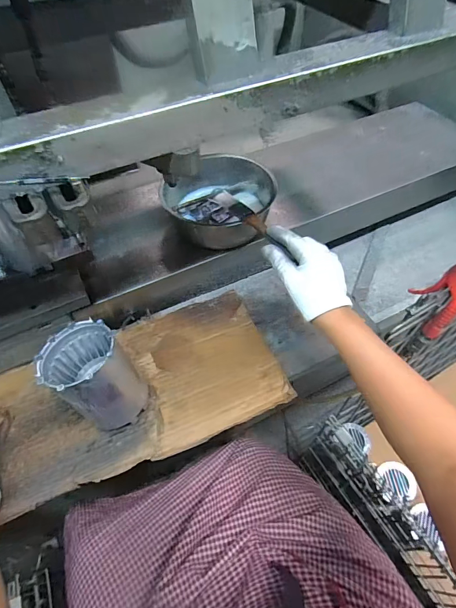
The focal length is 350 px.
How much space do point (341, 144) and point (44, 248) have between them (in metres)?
0.654

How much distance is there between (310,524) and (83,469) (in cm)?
32.1

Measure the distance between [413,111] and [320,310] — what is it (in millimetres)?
720

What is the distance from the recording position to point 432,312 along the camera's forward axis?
0.500 m

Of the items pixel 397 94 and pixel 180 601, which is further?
pixel 397 94

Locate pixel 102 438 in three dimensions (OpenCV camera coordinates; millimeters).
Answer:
(-166, 178, 464)

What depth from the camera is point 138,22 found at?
0.519m

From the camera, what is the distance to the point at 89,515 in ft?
2.099

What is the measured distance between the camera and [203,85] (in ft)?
1.048

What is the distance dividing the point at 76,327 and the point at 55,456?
0.170 metres

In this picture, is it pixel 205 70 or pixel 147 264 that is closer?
pixel 205 70

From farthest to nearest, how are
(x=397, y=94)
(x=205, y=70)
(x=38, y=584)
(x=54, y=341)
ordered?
(x=397, y=94) → (x=38, y=584) → (x=54, y=341) → (x=205, y=70)

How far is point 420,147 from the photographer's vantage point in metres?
0.760

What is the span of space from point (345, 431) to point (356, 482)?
0.149 meters

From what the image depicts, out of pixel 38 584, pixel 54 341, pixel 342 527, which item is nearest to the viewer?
pixel 54 341

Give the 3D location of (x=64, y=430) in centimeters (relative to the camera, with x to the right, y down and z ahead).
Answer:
(-22.2, 17.1, 47.6)

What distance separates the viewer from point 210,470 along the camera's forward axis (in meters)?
0.624

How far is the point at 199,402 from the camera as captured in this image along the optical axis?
19.31 inches

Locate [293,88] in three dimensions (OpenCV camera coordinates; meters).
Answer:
(0.064, -0.211, 0.343)

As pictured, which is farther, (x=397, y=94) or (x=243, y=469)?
(x=397, y=94)

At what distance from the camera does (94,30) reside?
0.496m

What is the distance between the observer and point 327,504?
527mm

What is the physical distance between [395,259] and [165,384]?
1.791 ft
